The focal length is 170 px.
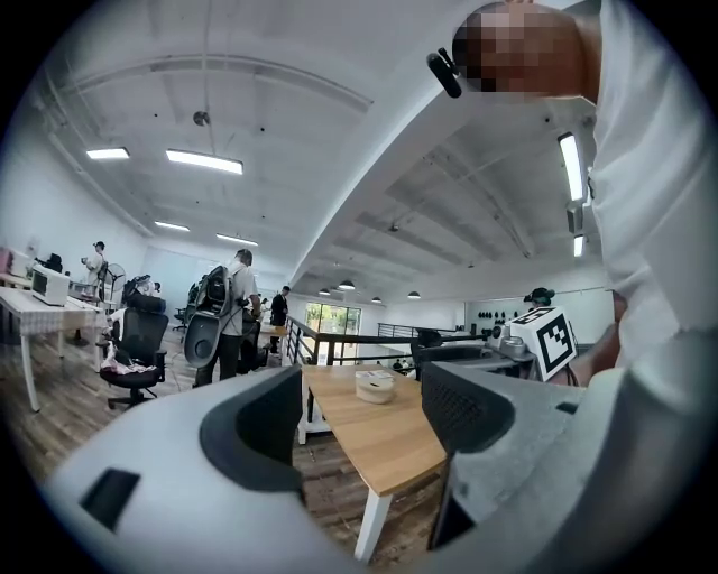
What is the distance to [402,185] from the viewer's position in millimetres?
2859

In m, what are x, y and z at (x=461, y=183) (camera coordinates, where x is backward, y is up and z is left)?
(-2.177, 1.551, -1.572)

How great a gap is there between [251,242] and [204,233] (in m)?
2.418

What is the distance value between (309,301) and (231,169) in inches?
218.00

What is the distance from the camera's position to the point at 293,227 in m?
4.788

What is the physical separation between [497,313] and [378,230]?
4972mm

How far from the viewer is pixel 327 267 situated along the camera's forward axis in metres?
6.923

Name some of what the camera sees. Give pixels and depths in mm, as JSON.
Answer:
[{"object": "box", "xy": [376, 383], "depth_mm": 882}]

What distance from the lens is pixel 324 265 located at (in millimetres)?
6874

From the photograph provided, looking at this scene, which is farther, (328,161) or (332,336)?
(328,161)

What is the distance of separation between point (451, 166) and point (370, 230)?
290.0 centimetres

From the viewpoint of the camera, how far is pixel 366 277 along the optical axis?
24.580ft

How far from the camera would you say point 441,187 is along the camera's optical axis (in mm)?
2711

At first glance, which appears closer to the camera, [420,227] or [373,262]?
[420,227]

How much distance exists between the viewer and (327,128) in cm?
186.7

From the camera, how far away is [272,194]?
336.3cm

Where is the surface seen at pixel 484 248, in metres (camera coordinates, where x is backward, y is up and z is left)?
(-4.451, 1.070, -3.775)

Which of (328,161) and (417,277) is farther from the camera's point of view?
(417,277)
